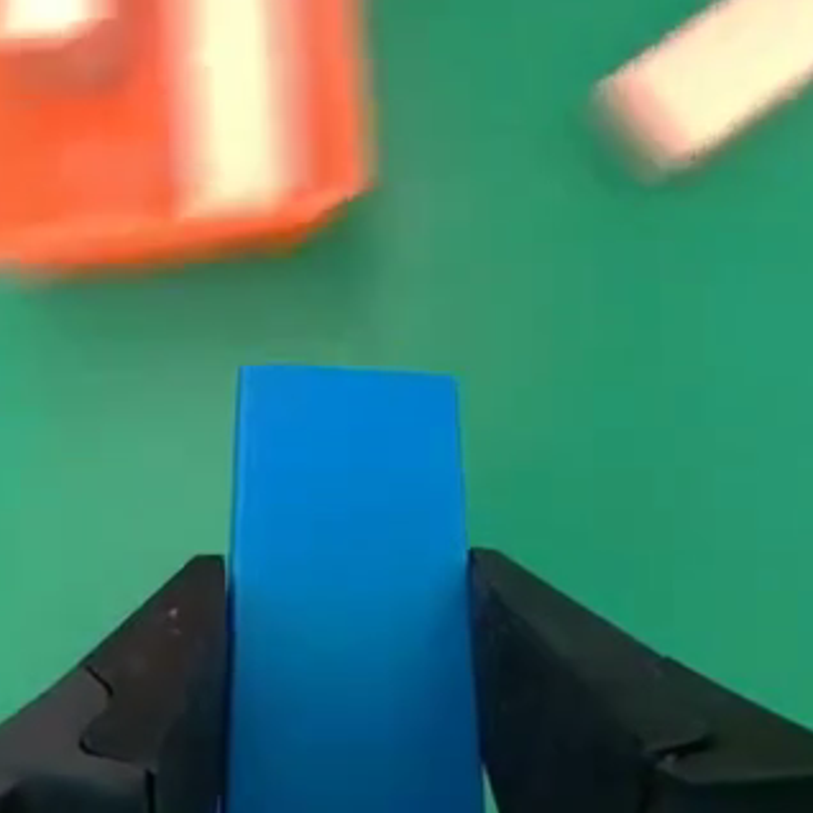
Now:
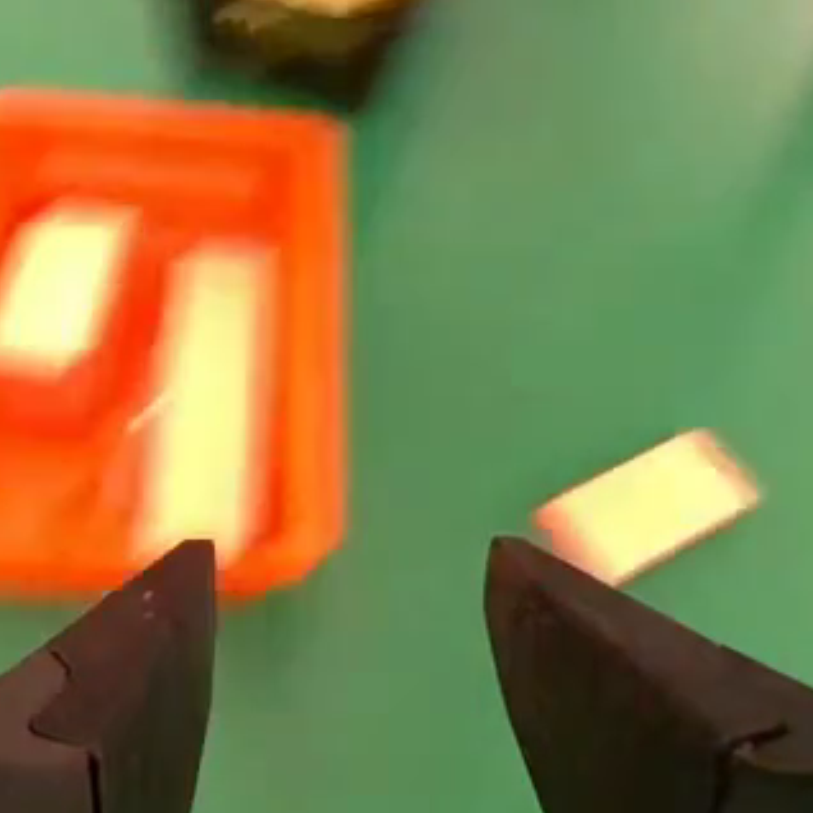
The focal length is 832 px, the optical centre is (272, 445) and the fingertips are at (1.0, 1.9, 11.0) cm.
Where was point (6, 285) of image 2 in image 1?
out of view
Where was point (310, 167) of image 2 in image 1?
out of view
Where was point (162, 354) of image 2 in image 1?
out of view
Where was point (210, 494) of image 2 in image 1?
[243, 148]
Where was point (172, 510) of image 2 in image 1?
[212, 174]
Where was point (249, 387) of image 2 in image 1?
[263, 16]
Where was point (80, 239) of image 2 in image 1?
out of view
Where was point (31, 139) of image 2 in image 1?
out of view
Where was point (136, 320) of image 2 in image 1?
out of view
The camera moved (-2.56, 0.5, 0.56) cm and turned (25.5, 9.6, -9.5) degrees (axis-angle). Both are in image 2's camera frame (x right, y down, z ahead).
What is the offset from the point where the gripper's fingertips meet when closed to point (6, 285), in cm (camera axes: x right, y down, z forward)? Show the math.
Match in image 1: out of view, so can't triangulate
Depth ≈ 25.3 cm
Right of the camera = (x - centre x) · depth / focal length = (6 - 272) · 25.3 / 832 = -8.1 cm
Down from the camera = (y - centre y) · depth / focal length = (285 - 445) · 25.3 / 832 = -4.9 cm
From the fingertips = (right, down, depth) - fingertips = (-8.1, -4.9, 25.3) - (1.0, 1.9, 11.0) = (-9.1, -6.8, 14.3) cm
Between the fingers? no
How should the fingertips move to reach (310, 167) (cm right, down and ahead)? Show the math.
Match in image 1: out of view, so can't triangulate
Depth ≈ 26.2 cm
Right of the camera = (x - centre x) · depth / focal length = (310 - 272) · 26.2 / 832 = 1.2 cm
Down from the camera = (y - centre y) · depth / focal length = (167 - 445) · 26.2 / 832 = -8.8 cm
From the fingertips = (right, down, depth) - fingertips = (1.2, -8.8, 26.2) - (1.0, 1.9, 11.0) = (0.2, -10.7, 15.2) cm
Between the fingers? no
